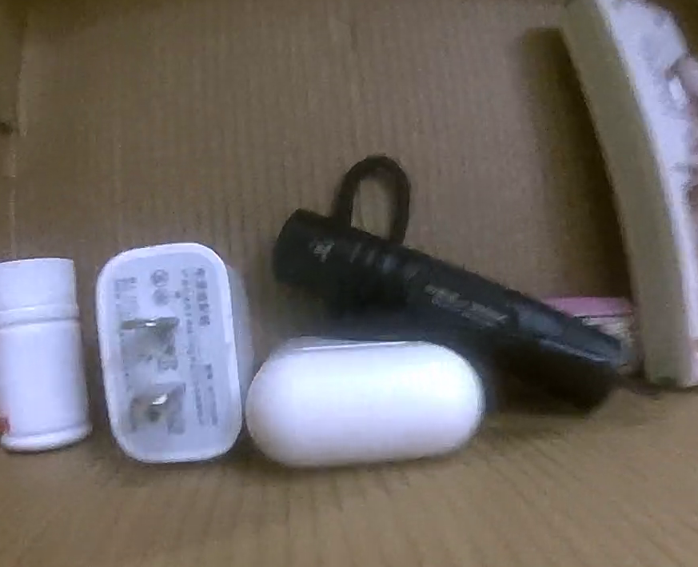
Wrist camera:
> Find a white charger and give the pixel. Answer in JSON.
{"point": [168, 350]}
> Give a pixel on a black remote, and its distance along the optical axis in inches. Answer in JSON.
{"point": null, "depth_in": null}
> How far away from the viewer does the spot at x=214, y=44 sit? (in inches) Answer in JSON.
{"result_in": 4.9}
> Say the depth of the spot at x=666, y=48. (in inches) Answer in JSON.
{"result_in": 4.5}
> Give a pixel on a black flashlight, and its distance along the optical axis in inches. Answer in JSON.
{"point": [440, 298], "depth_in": 4.0}
